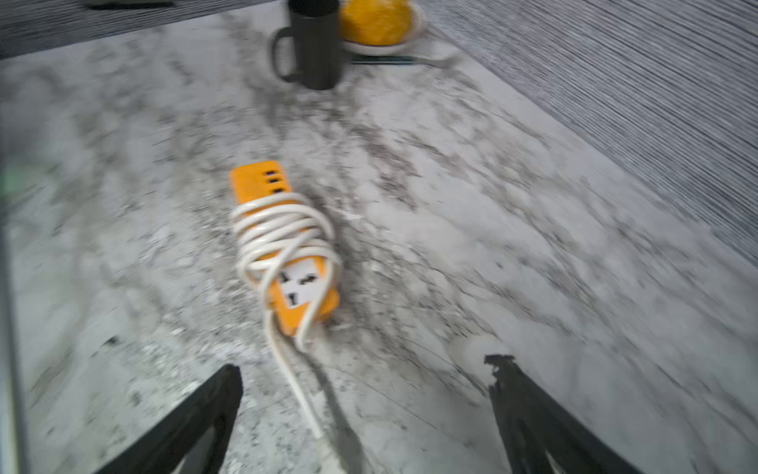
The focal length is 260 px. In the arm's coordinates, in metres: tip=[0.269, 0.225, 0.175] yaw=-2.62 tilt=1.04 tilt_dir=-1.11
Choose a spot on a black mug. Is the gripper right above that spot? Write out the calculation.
Black mug: at (314, 45)
Where the gripper would land: (349, 400)
Gap right in the picture: about -0.074 m
Gap up in the picture: about 0.397 m
Picture right, in the arm's axes = (cos(yaw), sin(yaw)) = (cos(-2.62), sin(-2.62)) = (-0.867, -0.498)
Picture up, in the arm's axes = (-sin(yaw), cos(yaw)) = (0.498, -0.867)
Move = gap right * picture right + gap up * picture up = -0.074 * (-0.867, -0.498) + 0.397 * (0.498, -0.867) = (0.262, -0.307) m
New position = tip + move = (0.269, 0.225) + (0.262, -0.307) = (0.531, -0.082) m
Length of the move = sqrt(0.262^2 + (-0.307)^2) = 0.404 m
Lined up (within 0.02 m)? 0.404 >= 0.02, so no
